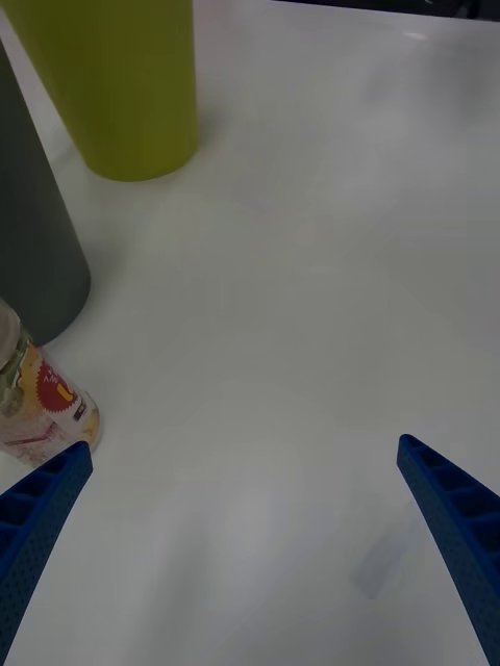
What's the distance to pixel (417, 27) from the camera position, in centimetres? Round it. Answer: Around 69 centimetres.
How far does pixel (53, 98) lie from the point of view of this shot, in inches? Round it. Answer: It's roughly 17 inches from the lens.
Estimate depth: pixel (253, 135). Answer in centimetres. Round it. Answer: It's about 54 centimetres away.
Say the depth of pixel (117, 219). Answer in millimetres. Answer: I'd say 467 millimetres.
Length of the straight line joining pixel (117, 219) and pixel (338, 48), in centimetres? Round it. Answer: Around 49 centimetres.
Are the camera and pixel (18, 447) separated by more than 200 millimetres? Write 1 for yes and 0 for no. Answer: 1
